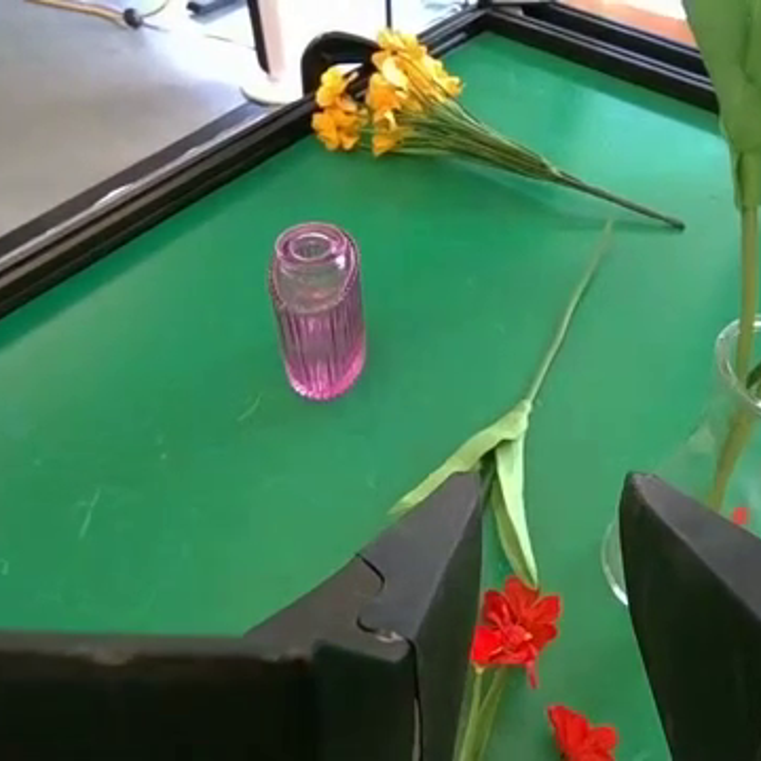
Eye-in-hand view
Estimate the true distance between the loose leafy stem at (525, 402) and the empty pink ribbed vase at (316, 318). Report lengths in centimeters. -> 12.5
closer to camera: the empty pink ribbed vase at (316, 318) or the red blossom at (514, 630)? -> red blossom
Find the true width of the empty pink ribbed vase at (316, 318). Report lengths in centimeters. -> 4.4
From this vantage point, how far off is the loose leafy stem at (525, 402) in centimeters? -> 38.6
